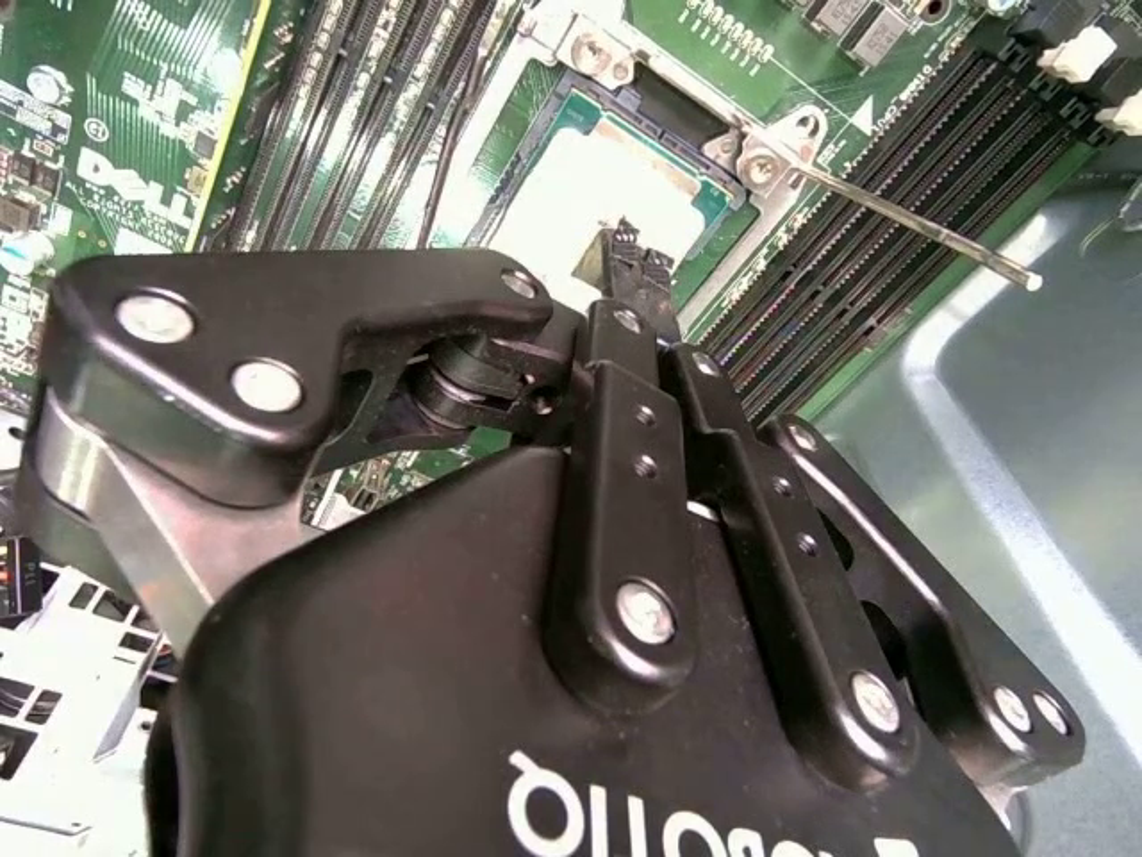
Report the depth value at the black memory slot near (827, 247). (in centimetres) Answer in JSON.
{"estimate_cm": 17.9}

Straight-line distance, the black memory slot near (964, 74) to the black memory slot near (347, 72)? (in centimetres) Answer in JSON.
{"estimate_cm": 13.4}

